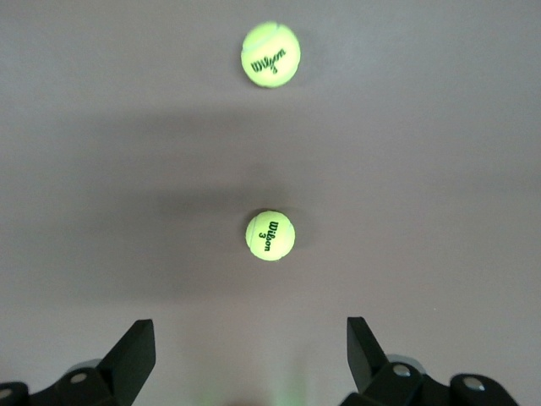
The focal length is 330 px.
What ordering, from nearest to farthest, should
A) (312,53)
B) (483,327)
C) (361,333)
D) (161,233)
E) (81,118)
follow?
(361,333), (312,53), (81,118), (161,233), (483,327)

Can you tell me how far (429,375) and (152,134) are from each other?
62.4 cm

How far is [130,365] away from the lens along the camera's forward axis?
124mm

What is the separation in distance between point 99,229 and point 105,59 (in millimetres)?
242

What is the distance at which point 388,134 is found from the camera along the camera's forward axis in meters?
0.44

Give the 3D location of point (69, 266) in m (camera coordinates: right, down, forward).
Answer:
(-0.323, 0.099, 0.516)

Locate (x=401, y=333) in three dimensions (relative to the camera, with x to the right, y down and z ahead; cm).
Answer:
(22.1, 22.2, 55.8)

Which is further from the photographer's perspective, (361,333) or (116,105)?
(116,105)

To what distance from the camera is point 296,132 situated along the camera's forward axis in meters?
0.44

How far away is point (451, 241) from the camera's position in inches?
19.56

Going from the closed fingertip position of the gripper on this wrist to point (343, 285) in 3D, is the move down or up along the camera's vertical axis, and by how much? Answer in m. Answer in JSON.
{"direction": "down", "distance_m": 0.071}

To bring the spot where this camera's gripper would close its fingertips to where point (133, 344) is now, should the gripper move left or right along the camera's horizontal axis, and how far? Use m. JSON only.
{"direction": "left", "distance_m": 0.043}

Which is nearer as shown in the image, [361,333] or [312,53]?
[361,333]

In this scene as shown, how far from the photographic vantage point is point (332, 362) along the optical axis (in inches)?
22.97

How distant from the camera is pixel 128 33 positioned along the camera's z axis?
39.8 cm

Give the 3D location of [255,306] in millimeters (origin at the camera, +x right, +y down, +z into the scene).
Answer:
(-28, 169, 541)

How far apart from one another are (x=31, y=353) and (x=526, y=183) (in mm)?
853

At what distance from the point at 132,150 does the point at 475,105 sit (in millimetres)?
464

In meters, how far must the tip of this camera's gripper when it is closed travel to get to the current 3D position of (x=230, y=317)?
0.41

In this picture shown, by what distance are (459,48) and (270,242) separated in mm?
338

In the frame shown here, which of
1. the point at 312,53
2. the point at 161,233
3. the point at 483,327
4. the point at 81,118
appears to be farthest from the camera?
the point at 483,327

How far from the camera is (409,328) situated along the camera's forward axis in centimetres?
55.5

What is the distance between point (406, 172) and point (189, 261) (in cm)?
34.9

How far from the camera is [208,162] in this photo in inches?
17.94

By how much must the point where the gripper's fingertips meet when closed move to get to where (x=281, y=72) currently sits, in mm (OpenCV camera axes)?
(20, -207, 200)

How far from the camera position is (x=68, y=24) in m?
0.40
